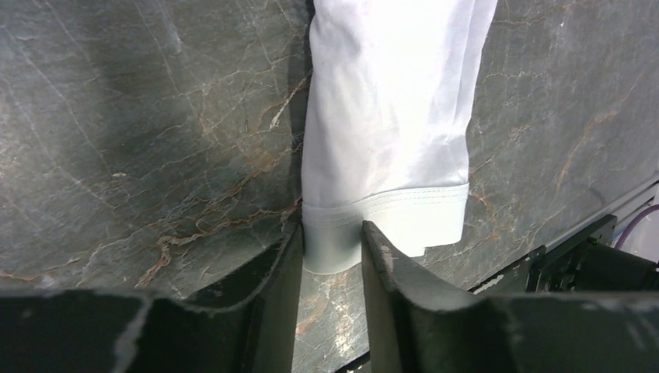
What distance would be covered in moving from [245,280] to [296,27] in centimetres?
9.4

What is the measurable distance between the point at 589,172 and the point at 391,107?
32.0 cm

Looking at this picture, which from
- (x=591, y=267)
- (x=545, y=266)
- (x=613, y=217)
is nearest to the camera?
(x=545, y=266)

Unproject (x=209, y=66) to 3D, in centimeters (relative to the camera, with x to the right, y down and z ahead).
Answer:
(-4.2, -4.1, 11.3)

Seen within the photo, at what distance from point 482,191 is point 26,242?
0.239m

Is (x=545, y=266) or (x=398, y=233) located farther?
(x=545, y=266)

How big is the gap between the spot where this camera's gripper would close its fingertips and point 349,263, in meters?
0.020

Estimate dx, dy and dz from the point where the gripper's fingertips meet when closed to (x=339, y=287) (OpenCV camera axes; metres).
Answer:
(0.004, 0.034, 0.029)

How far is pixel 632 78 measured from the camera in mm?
342

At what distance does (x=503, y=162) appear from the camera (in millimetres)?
240

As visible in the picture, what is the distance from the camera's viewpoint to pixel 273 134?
0.436ft

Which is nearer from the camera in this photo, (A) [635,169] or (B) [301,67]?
(B) [301,67]

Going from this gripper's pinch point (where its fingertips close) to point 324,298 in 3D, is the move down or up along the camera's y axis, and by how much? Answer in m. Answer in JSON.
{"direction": "down", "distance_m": 0.039}

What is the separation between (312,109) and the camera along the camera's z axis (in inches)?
5.23

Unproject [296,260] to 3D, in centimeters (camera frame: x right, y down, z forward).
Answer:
(-1.2, 2.3, 10.7)

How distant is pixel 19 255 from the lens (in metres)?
0.098

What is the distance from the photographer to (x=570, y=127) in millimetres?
289

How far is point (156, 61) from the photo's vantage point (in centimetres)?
10.3

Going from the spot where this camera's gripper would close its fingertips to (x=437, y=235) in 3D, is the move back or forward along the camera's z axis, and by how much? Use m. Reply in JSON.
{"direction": "forward", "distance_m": 0.024}

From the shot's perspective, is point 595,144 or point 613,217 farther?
point 613,217

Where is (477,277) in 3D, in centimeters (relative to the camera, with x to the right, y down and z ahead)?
(11.4, 7.1, 26.7)

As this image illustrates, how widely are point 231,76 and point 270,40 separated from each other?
2.0 centimetres

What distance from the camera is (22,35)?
86 millimetres

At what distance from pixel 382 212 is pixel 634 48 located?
1.141ft

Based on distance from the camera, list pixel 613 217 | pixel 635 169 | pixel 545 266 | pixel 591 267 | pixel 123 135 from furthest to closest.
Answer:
pixel 635 169
pixel 613 217
pixel 591 267
pixel 545 266
pixel 123 135

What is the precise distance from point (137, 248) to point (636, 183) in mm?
598

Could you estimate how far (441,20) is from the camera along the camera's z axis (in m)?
0.138
